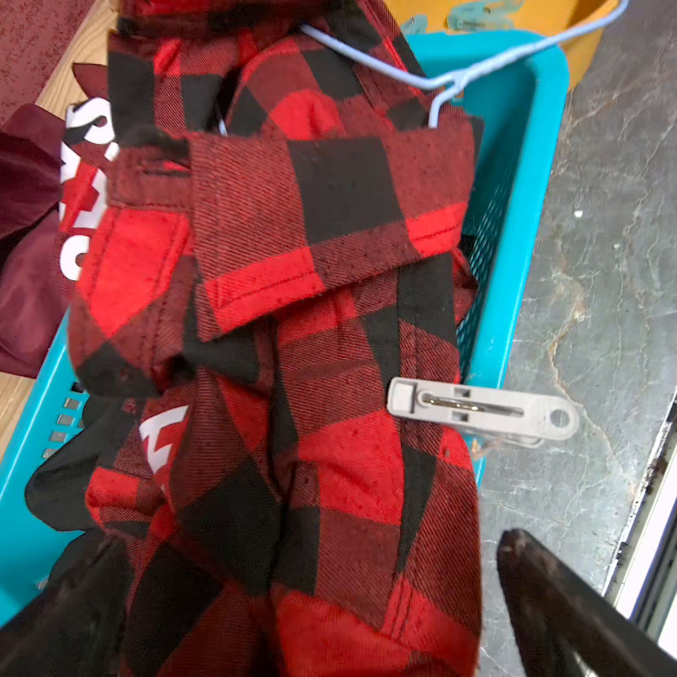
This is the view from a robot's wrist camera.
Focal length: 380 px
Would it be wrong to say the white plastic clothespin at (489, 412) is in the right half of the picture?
no
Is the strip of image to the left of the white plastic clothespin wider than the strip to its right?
yes
